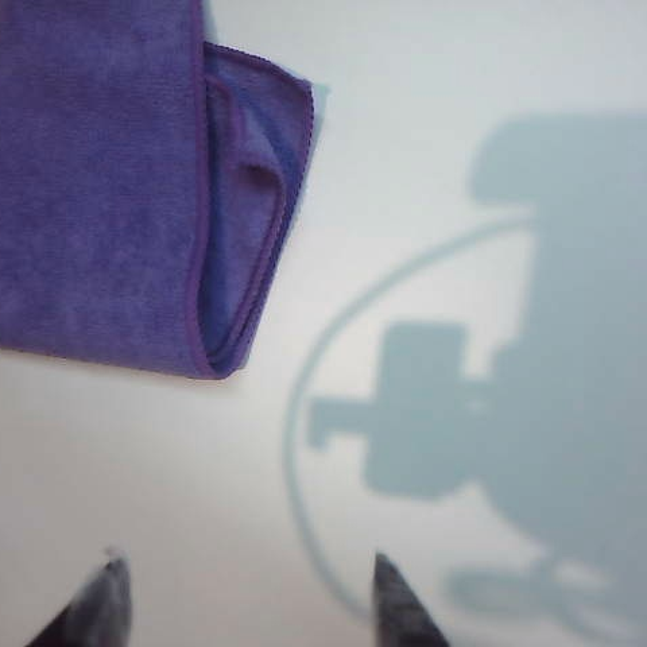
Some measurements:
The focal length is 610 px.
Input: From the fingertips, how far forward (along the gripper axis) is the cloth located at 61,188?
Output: 0.182m.
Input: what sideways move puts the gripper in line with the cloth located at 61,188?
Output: 0.098m left.
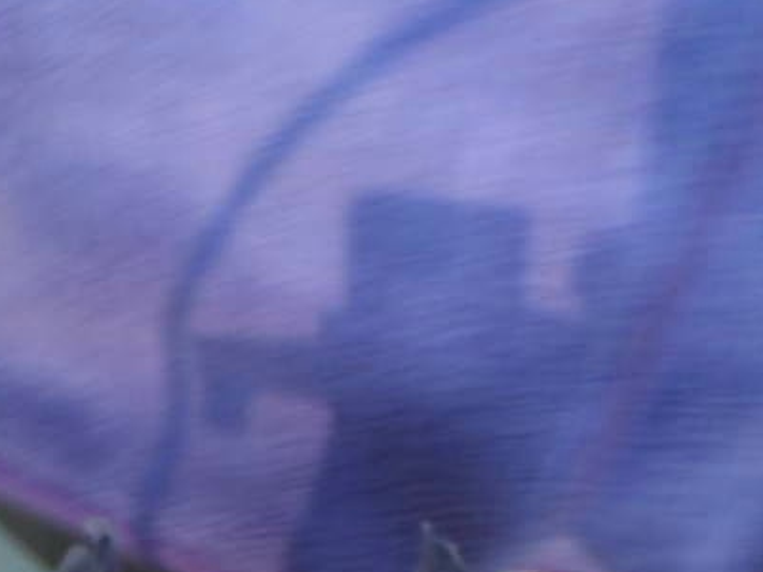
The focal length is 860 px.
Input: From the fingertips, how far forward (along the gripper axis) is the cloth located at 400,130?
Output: 0.057m.
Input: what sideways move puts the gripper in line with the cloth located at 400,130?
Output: 0.015m right.
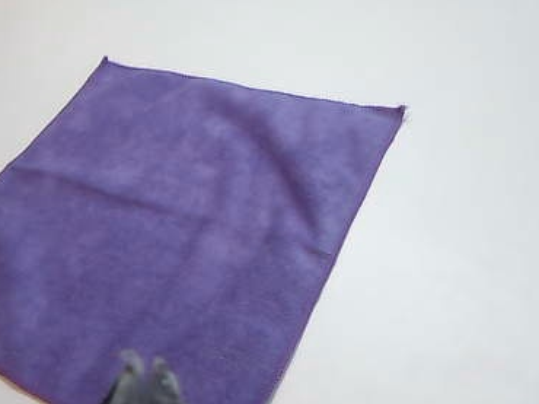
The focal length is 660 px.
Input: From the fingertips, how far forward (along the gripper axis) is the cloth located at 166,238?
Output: 0.289m.
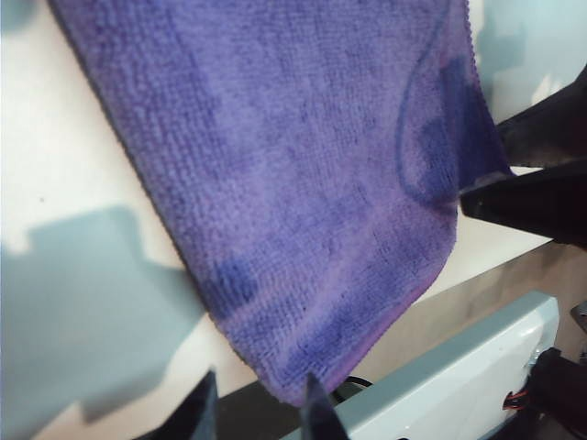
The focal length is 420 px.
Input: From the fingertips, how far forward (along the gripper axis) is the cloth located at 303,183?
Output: 0.067m.
